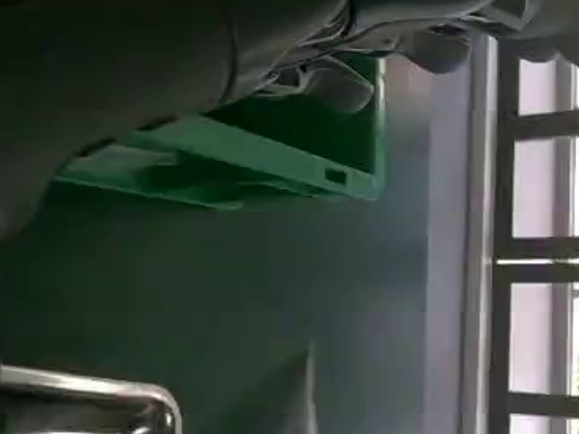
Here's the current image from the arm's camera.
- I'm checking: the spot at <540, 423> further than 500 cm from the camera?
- no
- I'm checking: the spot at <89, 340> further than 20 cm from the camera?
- yes
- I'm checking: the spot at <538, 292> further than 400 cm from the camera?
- no
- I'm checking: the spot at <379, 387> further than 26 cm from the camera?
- yes
